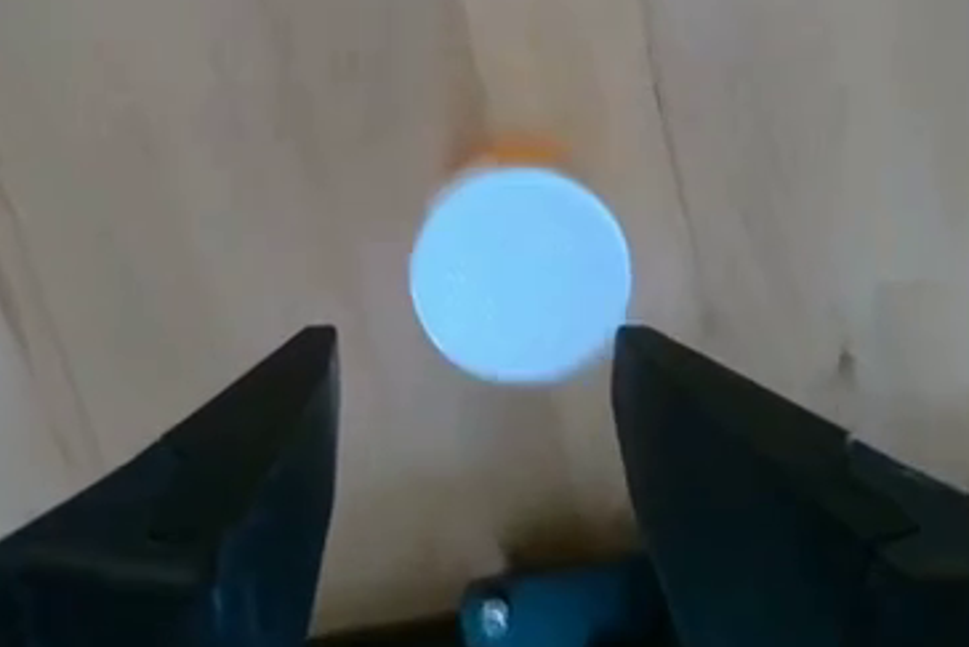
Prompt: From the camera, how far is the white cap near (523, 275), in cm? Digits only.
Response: 18.0

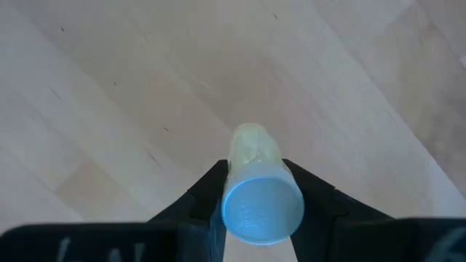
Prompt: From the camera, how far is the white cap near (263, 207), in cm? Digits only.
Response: 7.0

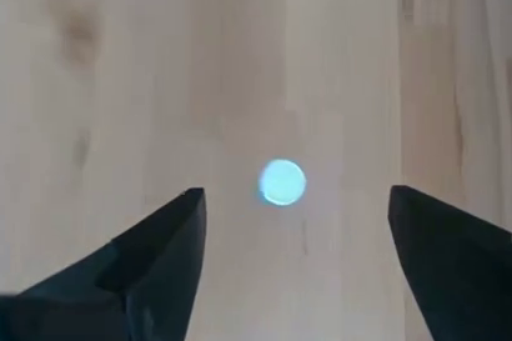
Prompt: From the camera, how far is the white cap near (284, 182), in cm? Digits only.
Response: 23.9

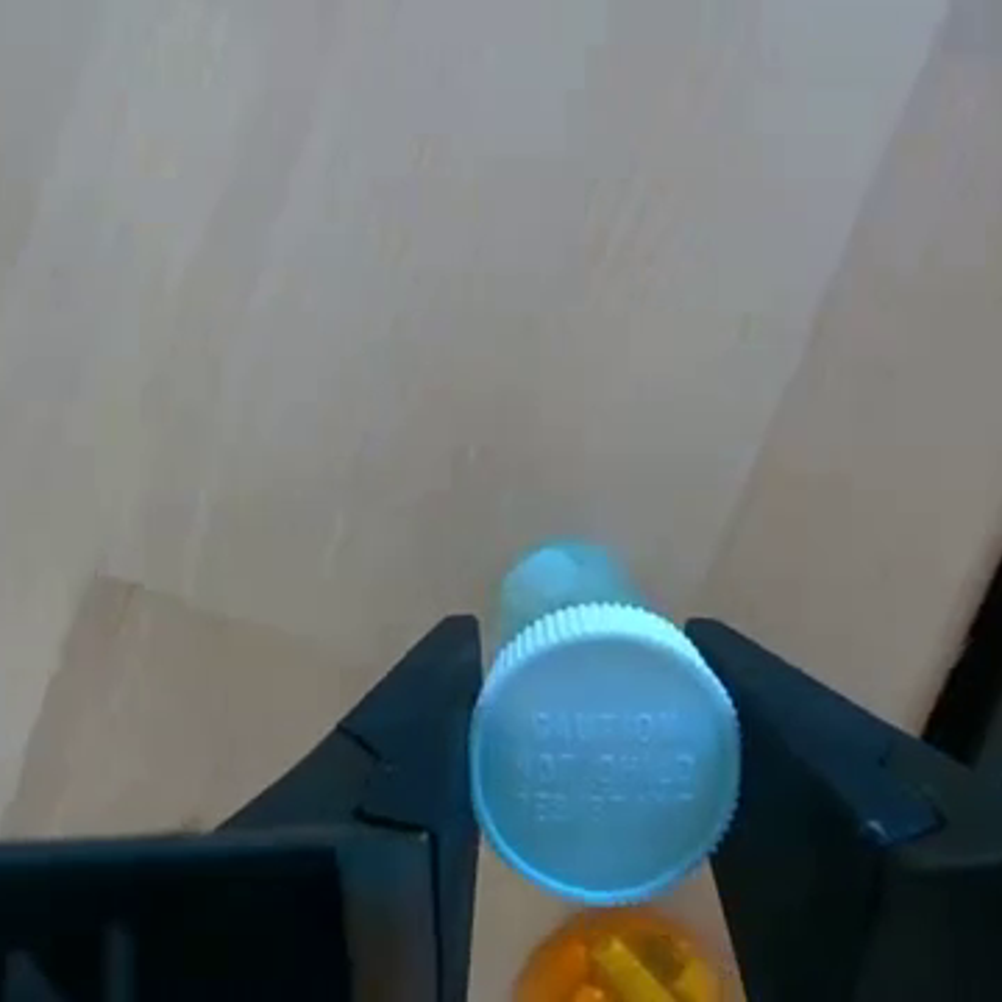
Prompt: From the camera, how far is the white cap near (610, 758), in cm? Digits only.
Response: 8.1

